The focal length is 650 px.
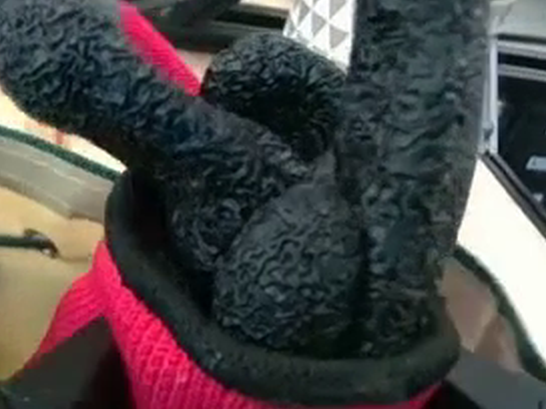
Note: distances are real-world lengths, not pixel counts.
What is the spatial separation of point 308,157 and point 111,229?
0.028m

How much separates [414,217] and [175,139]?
0.090 feet

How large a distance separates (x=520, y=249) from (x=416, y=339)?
39.2cm

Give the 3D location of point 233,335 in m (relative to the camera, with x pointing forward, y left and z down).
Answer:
(0.073, 0.005, 0.015)

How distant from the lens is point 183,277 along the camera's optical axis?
0.259 ft

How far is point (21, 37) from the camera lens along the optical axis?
70 millimetres

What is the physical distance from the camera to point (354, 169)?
0.072m

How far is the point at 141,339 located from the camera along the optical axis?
7.8 centimetres

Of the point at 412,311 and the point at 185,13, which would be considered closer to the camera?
the point at 412,311

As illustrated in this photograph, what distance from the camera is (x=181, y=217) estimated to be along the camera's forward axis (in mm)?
77

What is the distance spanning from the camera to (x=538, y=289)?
1.343ft

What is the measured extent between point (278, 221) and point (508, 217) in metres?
0.426

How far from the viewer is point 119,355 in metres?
0.086

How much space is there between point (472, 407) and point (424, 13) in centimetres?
4.3

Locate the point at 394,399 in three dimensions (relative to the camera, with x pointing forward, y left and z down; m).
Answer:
(0.074, -0.013, 0.022)

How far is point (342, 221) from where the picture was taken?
0.237 feet

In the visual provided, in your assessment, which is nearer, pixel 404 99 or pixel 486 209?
pixel 404 99

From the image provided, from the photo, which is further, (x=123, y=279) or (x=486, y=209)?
(x=486, y=209)

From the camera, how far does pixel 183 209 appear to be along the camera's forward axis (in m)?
0.077

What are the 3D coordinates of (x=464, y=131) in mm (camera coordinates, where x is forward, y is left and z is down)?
(70, -19, -7)
